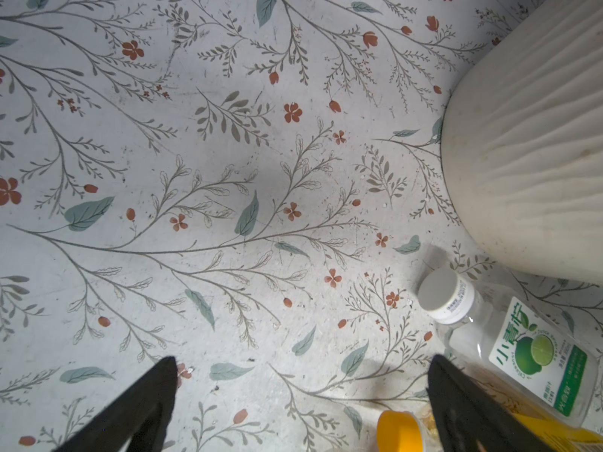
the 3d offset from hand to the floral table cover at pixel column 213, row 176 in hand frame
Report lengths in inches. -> 2.6 in to the left; 1.2 in up; 5.3 in forward
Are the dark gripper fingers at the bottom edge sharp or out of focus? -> Out of focus
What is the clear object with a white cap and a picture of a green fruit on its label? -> A plastic bottle
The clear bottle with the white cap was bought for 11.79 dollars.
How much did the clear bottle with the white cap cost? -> 11.79 dollars
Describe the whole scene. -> A surface with a pattern of leafy stems and small reddish flowers fills most of the view. On the right are a large off-white object with a ridged side and a clear bottle lying down, with something yellow and orange below. Two dark gripper fingers reach in from the bottom edge.
